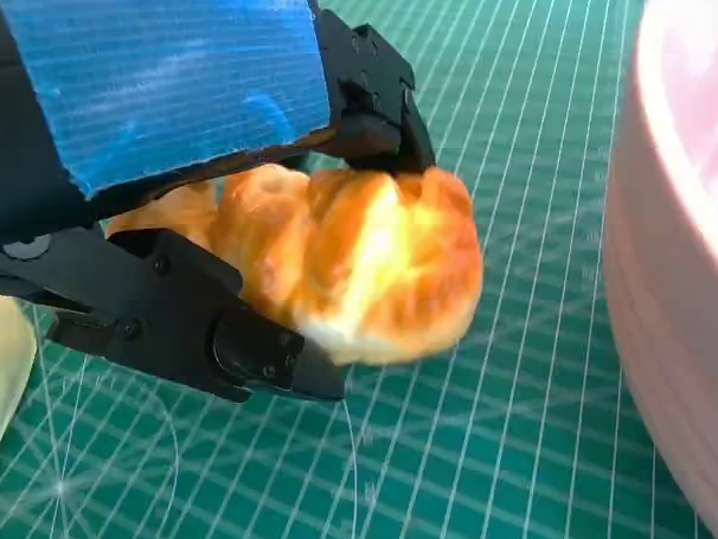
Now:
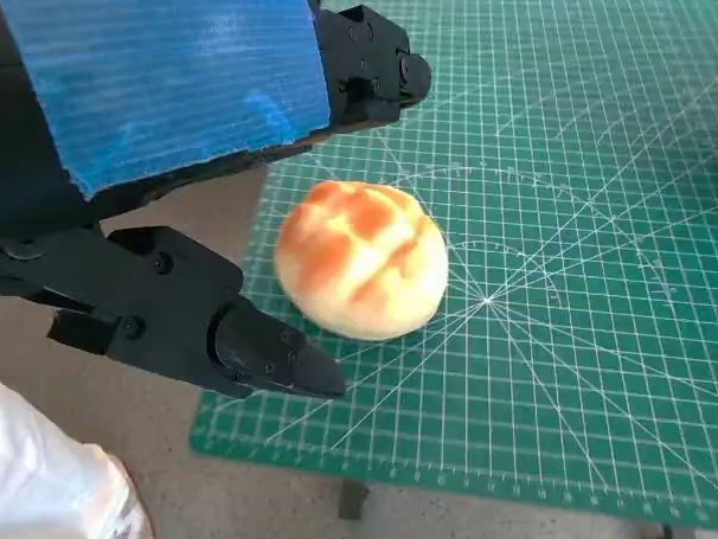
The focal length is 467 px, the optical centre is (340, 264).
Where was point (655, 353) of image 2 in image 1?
out of view
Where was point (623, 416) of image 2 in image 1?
out of view
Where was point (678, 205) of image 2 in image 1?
[510, 376]
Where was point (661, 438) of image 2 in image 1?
out of view
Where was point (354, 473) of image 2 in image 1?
out of view
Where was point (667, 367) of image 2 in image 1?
out of view
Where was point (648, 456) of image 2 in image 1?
out of view
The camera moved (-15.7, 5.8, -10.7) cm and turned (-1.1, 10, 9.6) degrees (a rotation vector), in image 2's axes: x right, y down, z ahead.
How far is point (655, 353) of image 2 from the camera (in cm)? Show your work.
Same point in image 1: out of view, so can't triangulate
Estimated depth ≈ 21.1 cm
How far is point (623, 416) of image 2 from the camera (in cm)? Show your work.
Same point in image 1: out of view, so can't triangulate
Estimated depth ≈ 19.6 cm
